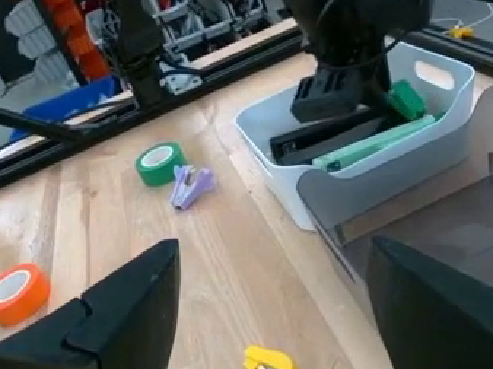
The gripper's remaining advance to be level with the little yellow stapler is 15.4 centimetres.
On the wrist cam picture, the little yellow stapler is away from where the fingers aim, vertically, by 17.2 centimetres down.
